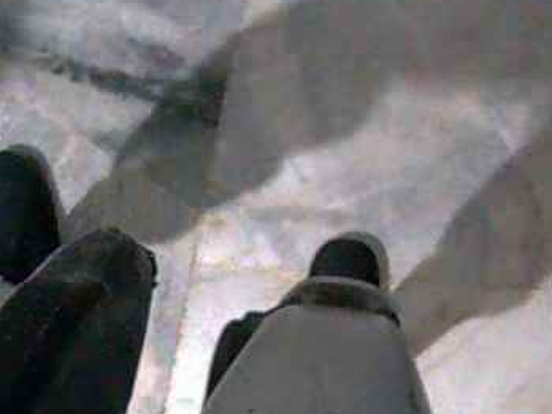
(1) How far from the camera would you say the spot at pixel (448, 149) is? (in millimeters)
Solution: 587 mm
(2) How far from the camera would you say the spot at pixel (265, 202) is? (in millimeters)
Solution: 610 mm
(3) How far from the camera would you say the spot at pixel (126, 172) is? (in millimeters)
Solution: 619 mm
